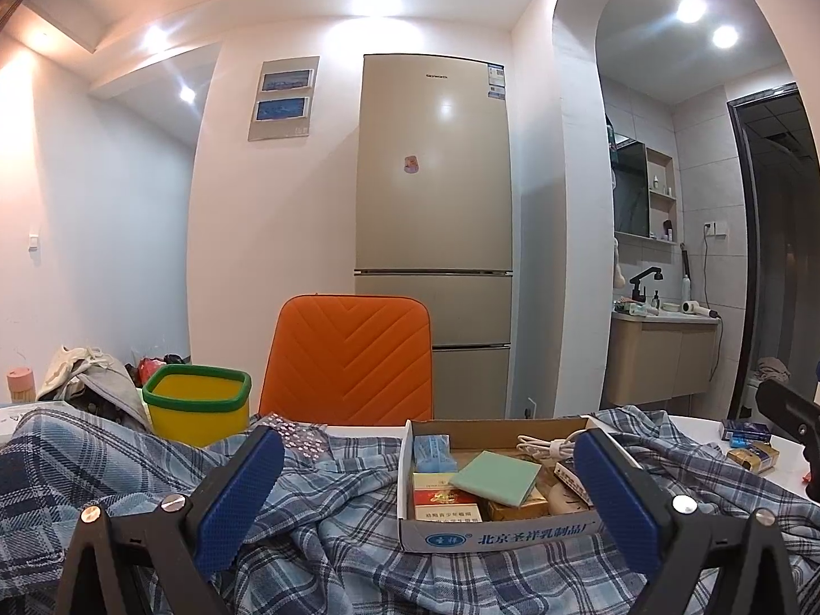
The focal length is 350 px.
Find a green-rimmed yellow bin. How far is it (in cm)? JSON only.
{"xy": [197, 404], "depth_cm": 31.1}
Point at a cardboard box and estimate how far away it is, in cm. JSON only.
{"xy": [470, 436], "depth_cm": 41.1}
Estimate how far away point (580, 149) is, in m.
1.157
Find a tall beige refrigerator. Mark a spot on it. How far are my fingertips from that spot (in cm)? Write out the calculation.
Where the fingertips would meet: at (425, 419), depth ≈ 13.1 cm
Tall beige refrigerator: at (435, 187), depth ≈ 104.2 cm
Ahead = object depth - fingertip depth = 104.2 - 13.1 = 91.1 cm
Right of the fingertips ≈ 3.0 cm
Down from the fingertips ≈ -48.4 cm
Distance = √(ahead² + right² + down²) = √(91.1² + 3.0² + (-48.4)²) = 103.2 cm
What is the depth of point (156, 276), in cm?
243.9
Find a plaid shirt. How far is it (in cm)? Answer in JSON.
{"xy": [322, 587], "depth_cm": 18.0}
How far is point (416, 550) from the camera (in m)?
0.238
